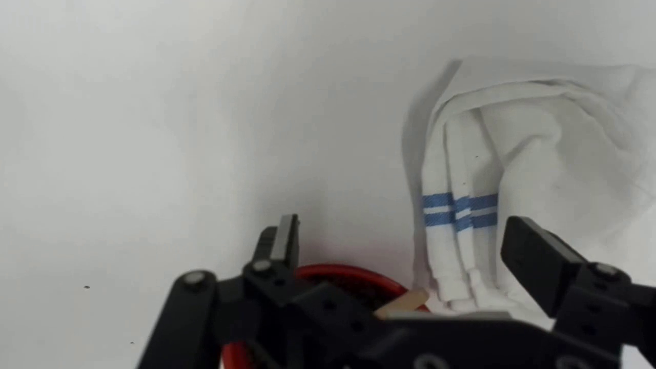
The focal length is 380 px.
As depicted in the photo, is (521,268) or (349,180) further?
(349,180)

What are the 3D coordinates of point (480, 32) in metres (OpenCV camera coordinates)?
(0.100, -0.101, 0.247)

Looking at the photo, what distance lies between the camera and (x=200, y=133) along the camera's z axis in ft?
0.956

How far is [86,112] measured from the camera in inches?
11.65

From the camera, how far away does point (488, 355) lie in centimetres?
8.5

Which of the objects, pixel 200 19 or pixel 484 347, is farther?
pixel 200 19

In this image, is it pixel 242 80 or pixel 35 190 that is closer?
pixel 242 80

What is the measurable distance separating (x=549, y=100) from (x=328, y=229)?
177 mm

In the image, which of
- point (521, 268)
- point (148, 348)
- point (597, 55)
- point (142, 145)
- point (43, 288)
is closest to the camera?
point (148, 348)

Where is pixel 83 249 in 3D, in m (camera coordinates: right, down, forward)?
(-0.217, 0.057, 0.334)

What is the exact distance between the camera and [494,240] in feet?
0.861

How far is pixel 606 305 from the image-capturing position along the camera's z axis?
9.4cm

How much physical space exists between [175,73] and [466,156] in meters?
0.217

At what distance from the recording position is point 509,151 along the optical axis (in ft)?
0.766

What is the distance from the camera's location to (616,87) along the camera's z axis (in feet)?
0.757

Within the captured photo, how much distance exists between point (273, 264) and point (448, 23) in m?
0.211

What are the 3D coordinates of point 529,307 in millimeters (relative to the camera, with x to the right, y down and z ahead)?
(134, 81, 250)

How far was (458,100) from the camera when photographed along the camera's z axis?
23.8 centimetres

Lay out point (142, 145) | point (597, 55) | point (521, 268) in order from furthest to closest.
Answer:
point (142, 145) → point (597, 55) → point (521, 268)

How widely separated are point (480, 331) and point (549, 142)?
181 millimetres

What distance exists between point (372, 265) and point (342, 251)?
28 millimetres

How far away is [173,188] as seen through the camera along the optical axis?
0.307 metres

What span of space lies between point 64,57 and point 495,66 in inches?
12.29
